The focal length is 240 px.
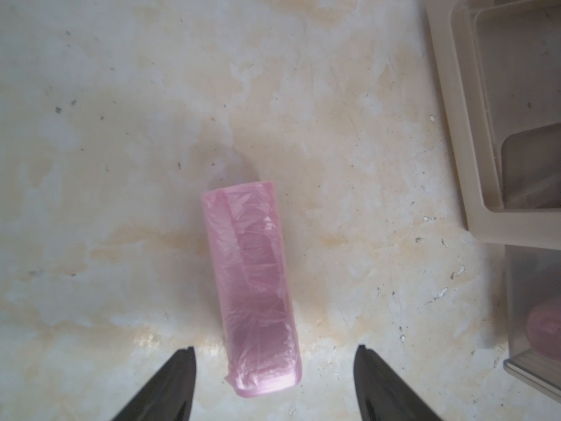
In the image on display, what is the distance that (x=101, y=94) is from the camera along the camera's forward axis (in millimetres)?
114

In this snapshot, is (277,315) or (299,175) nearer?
(277,315)

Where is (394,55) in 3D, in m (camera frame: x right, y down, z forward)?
(0.072, -0.092, 0.160)

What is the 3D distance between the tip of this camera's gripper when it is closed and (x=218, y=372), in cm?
5.5

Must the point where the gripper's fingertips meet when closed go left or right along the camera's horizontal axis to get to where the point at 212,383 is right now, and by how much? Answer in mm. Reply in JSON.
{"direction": "left", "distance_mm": 33}

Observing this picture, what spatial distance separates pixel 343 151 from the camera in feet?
0.49

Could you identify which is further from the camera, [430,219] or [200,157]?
[430,219]

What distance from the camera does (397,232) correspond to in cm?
16.0

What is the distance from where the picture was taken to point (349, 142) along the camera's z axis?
15.1cm

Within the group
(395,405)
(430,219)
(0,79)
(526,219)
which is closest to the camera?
(395,405)

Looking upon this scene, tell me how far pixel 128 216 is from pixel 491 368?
0.890ft

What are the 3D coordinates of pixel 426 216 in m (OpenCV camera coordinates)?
(0.098, 0.005, 0.166)

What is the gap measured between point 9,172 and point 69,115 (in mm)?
36

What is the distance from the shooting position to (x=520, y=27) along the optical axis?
0.19 m

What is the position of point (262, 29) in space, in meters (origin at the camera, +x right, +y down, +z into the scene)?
(-0.011, -0.094, 0.137)

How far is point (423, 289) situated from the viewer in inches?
6.50

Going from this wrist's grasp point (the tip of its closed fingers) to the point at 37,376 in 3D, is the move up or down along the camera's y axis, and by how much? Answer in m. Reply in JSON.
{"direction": "down", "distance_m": 0.020}

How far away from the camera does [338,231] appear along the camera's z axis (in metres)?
0.15

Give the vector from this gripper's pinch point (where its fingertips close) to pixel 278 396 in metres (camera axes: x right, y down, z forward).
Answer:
(0.003, 0.049, 0.044)

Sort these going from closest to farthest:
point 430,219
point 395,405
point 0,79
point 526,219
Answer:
point 395,405, point 0,79, point 526,219, point 430,219

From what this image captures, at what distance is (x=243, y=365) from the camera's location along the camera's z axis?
10.5 cm

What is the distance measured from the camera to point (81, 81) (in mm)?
112

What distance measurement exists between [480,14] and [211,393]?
253 mm

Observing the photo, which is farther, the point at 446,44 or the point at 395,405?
the point at 446,44

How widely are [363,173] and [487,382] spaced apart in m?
0.18

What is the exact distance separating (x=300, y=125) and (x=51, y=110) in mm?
125

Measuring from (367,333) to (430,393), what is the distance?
7.0cm
